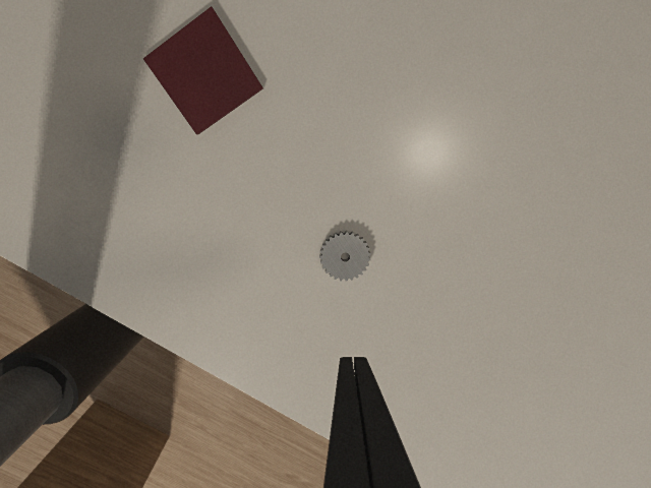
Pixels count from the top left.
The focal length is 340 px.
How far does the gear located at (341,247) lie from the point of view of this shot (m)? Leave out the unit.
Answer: 0.330
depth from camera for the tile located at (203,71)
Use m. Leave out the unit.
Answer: 0.289
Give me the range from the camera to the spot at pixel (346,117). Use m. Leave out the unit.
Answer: 0.305
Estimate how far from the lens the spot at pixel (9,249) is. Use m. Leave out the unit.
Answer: 0.333
